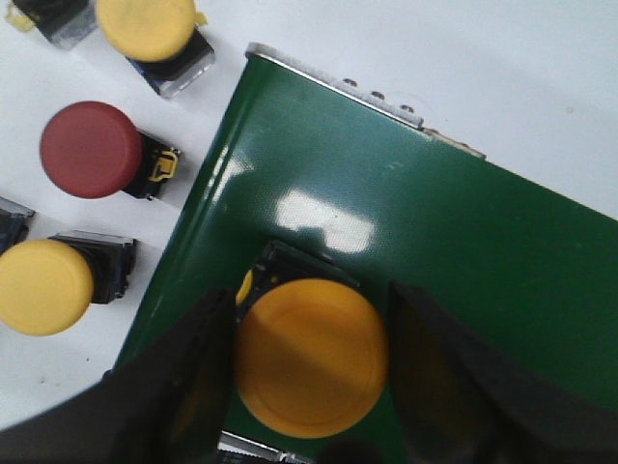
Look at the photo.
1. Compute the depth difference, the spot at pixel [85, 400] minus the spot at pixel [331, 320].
-4.8 centimeters
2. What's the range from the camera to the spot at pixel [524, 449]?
6.1 centimeters
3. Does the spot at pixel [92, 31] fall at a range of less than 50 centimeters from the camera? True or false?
True
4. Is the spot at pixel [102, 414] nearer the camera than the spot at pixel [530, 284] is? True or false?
True
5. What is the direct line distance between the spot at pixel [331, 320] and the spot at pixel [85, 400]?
6.2 centimeters
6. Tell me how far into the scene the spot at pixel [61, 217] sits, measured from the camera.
25.6 centimeters
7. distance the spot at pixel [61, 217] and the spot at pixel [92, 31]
10.1 centimeters
